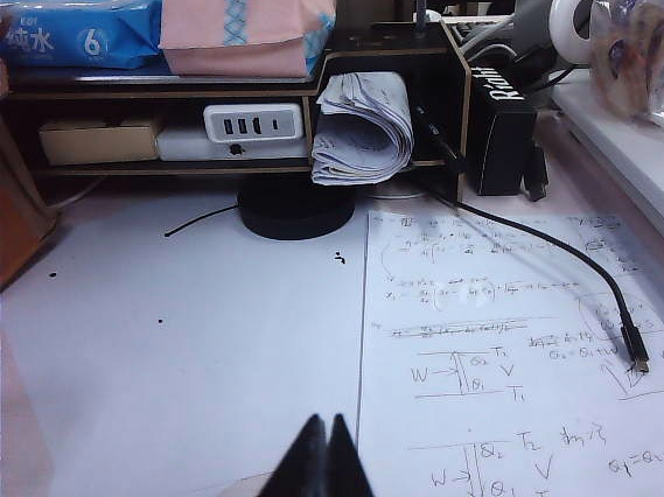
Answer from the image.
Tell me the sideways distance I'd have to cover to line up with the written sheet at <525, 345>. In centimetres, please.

Maybe 9.4 centimeters to the right.

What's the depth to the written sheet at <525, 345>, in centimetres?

That's 32.3 centimeters.

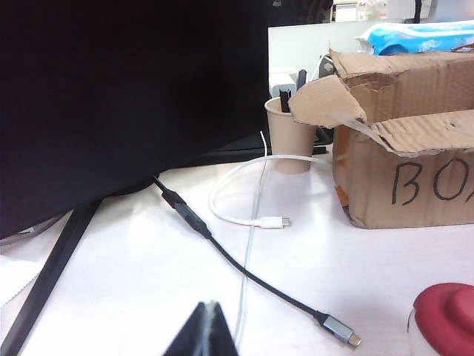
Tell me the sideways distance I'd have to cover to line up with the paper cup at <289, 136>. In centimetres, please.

Maybe 6.7 centimeters to the right.

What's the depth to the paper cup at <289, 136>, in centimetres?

That's 44.9 centimeters.

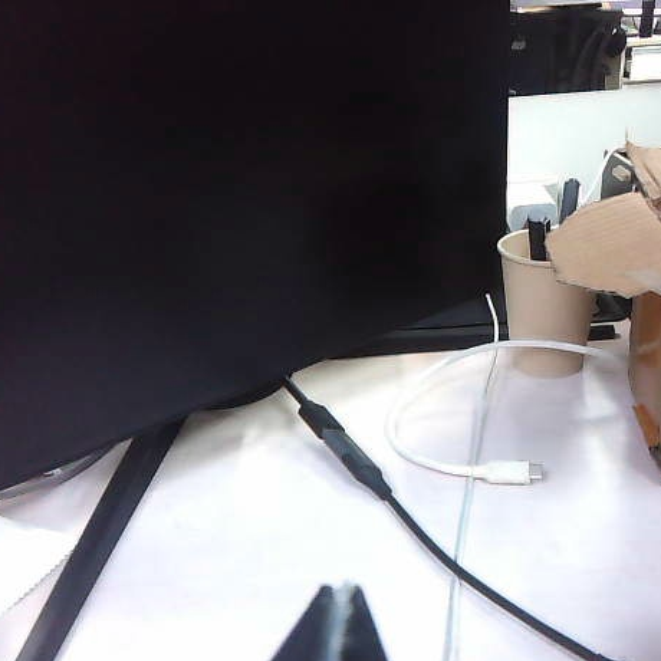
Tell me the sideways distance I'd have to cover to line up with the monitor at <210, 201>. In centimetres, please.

Maybe 9.4 centimeters to the left.

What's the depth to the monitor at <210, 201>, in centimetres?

That's 33.6 centimeters.

